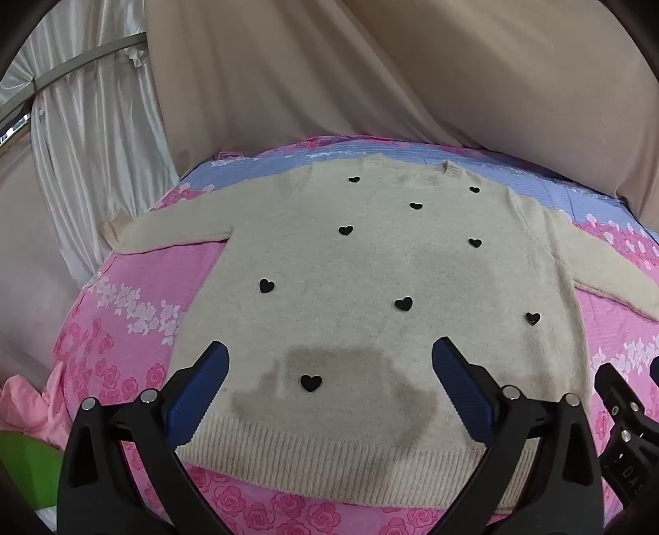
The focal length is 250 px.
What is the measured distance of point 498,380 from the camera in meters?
0.19

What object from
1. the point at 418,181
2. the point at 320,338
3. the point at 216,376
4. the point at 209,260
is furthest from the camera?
the point at 418,181

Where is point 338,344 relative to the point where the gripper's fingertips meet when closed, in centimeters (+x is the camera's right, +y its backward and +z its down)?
(1.0, -11.0, 4.0)

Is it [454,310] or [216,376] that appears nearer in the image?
[216,376]

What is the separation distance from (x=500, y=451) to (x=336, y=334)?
0.21 meters

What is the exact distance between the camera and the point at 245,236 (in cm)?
35.5

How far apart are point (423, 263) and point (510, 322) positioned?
130mm

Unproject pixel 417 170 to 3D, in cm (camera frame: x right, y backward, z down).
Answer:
(16.5, -42.8, -18.2)

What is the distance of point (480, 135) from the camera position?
18.12 inches

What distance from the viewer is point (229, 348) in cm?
24.6

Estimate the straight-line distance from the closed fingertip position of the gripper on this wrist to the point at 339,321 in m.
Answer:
0.13

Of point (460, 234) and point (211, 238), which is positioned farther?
point (211, 238)

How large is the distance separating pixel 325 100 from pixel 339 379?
59.7 centimetres

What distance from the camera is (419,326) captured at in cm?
24.2

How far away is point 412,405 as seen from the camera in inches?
7.54

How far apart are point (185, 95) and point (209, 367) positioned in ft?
2.19

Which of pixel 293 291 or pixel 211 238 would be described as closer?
pixel 293 291

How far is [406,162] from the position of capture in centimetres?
45.4

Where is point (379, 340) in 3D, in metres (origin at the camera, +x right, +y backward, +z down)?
(0.050, -0.238, 0.071)

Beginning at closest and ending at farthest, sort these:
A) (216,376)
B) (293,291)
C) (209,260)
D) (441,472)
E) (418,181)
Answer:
(216,376)
(441,472)
(293,291)
(209,260)
(418,181)

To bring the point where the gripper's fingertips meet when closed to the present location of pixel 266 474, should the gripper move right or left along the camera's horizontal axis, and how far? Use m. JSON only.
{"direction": "left", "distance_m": 0.054}

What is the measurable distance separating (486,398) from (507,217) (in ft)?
1.25

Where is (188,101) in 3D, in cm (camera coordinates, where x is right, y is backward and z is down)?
(-35.4, -46.3, -42.1)

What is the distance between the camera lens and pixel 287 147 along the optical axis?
0.63 metres

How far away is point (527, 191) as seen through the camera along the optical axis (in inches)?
14.96

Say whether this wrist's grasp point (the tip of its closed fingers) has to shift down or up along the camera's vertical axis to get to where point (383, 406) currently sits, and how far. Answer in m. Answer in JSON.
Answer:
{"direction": "down", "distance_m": 0.087}

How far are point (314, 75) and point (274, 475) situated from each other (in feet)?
2.29
